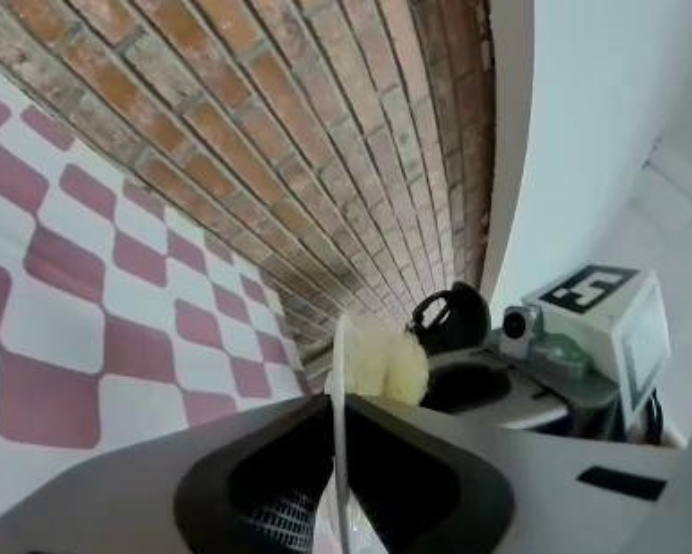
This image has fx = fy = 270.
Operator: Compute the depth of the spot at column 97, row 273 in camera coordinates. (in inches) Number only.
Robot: 8.9
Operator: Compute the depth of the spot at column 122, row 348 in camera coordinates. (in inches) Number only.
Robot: 8.5
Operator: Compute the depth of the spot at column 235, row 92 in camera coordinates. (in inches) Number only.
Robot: 13.1
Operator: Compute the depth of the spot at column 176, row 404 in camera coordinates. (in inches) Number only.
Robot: 9.4
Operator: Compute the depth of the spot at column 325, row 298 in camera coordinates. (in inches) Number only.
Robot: 34.8
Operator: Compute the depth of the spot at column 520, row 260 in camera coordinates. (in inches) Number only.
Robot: 42.7
